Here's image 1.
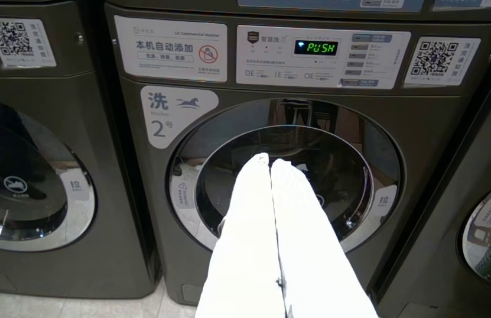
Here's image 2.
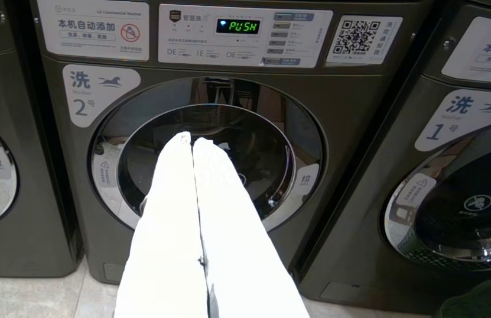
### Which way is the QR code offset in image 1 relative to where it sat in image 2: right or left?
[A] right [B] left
A

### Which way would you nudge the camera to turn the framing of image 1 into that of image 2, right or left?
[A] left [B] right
B

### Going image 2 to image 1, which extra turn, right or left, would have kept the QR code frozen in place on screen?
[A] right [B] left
A

